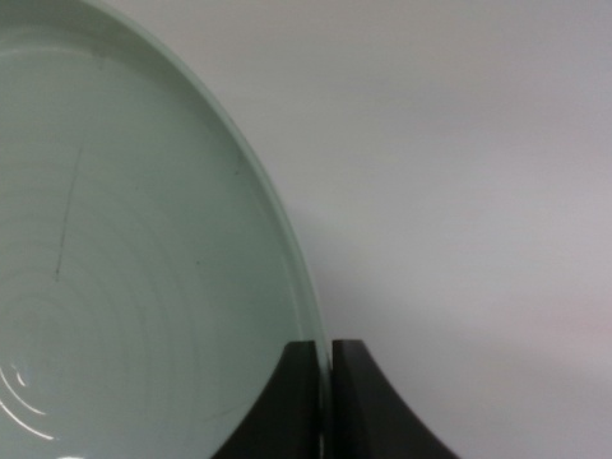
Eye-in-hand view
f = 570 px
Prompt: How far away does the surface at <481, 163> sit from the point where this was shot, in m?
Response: approx. 0.238 m

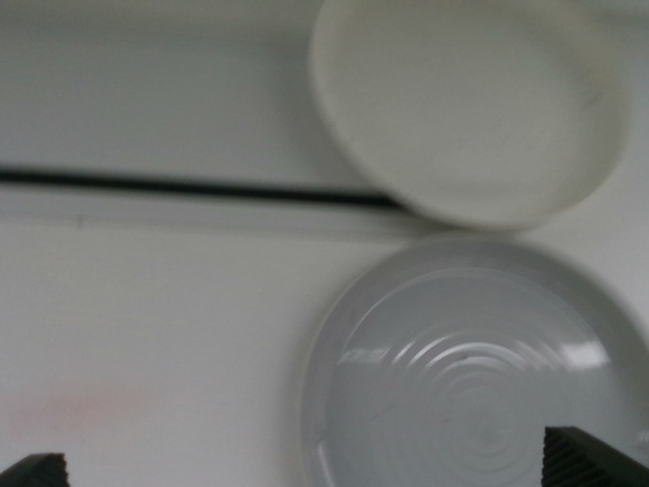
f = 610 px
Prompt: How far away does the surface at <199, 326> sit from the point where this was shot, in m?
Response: approx. 0.305 m

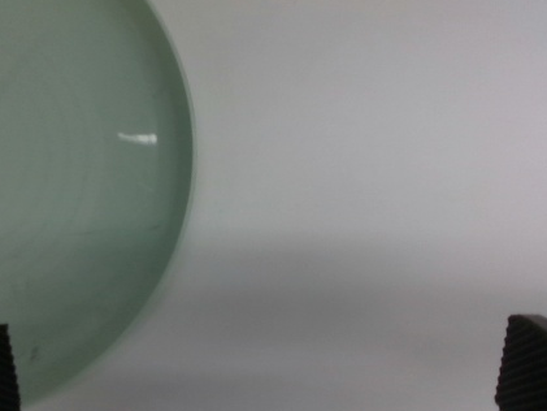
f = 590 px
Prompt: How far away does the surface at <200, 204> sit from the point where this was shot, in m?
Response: approx. 0.217 m

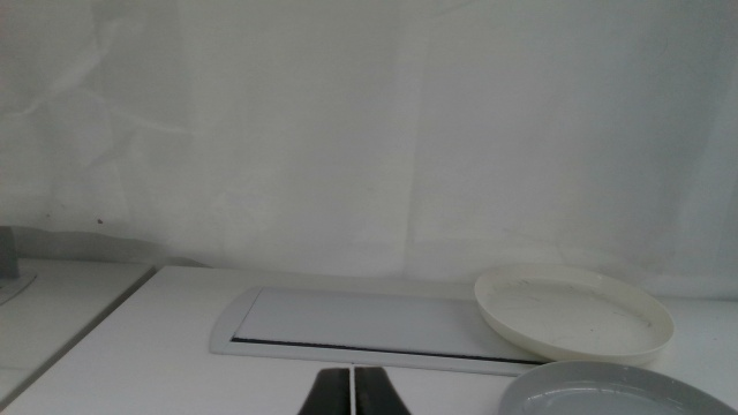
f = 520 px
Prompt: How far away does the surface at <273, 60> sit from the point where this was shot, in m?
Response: approx. 0.510 m

